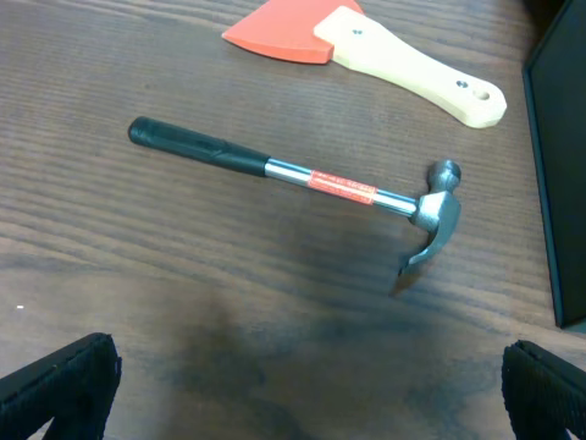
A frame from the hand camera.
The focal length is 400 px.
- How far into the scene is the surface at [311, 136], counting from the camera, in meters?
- Approximately 0.233 meters.
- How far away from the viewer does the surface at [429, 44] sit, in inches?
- 10.8 inches.
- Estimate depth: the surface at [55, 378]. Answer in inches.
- Roughly 3.0 inches.
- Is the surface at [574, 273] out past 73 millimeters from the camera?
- Yep.
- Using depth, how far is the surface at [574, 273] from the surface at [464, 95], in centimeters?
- Just about 11.7 centimeters.
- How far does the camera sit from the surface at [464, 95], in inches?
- 9.1 inches or so.
